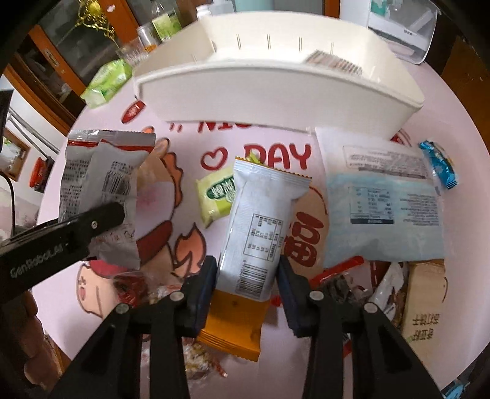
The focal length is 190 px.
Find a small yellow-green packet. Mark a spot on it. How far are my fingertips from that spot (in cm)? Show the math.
Where the fingertips would meet: pixel (247, 263), depth ≈ 12.9 cm
Small yellow-green packet: pixel (216, 187), depth ≈ 15.8 cm
Forward = object depth − fingertip depth = 15.8 − 12.9 = 2.9 cm
Right of the fingertips ≈ -2.5 cm
Down from the fingertips ≈ -5.7 cm
Distance = √(forward² + right² + down²) = √(2.9² + (-2.5)² + (-5.7)²) = 6.9 cm
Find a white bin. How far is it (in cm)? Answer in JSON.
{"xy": [237, 67], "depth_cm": 11.6}
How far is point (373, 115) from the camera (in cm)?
11.9
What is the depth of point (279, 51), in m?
0.246
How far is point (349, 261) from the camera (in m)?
0.124
